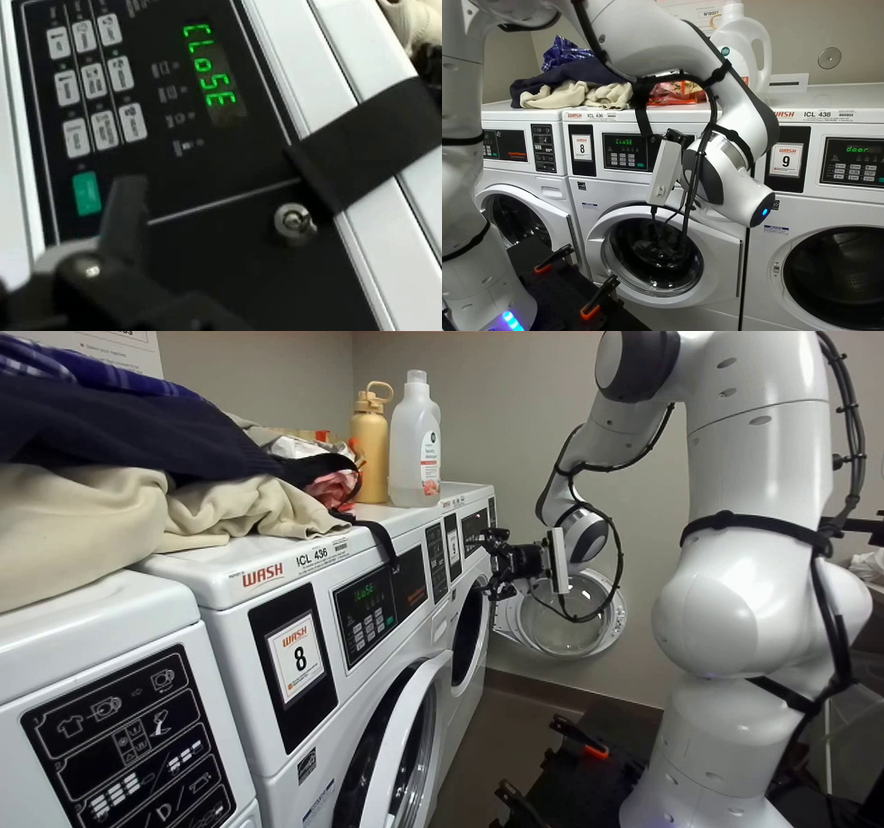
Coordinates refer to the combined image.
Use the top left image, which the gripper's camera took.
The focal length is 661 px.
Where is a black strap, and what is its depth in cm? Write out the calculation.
Pixel: (375, 142)
Endpoints: (348, 111), (391, 177)
Apparent span = √((391 − 348)² + (177 − 111)²) = 79 px
Physical span ≈ 3.9 cm
Depth = focal length × physical span ÷ apparent span = 661 × 3.9 ÷ 79 = 32.6 cm
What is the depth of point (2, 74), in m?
0.39
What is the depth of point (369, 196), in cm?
31.6
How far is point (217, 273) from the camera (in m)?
0.30
